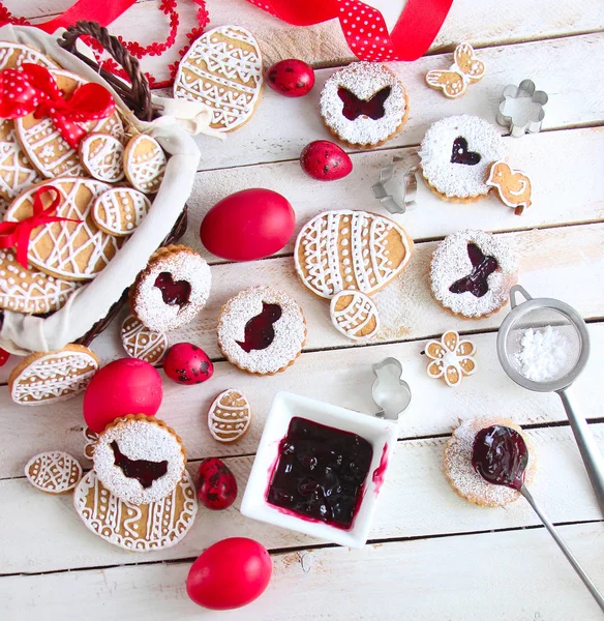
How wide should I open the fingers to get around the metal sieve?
4.9 centimetres
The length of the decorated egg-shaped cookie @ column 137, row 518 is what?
7.2 centimetres
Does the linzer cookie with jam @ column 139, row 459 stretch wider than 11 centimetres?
No
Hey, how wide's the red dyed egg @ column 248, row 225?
4.2 centimetres
